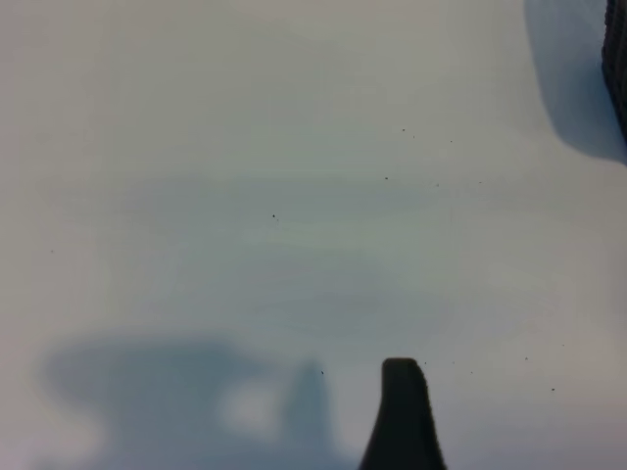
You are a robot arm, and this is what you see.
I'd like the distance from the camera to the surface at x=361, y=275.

30.4 centimeters

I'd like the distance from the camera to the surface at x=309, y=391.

27.0 centimeters

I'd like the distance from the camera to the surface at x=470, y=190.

33.7 centimeters

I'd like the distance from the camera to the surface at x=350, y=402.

26.8 centimeters

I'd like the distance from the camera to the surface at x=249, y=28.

40.8 centimeters

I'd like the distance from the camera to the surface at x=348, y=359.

27.9 centimeters

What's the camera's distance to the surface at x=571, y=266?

31.1 centimeters

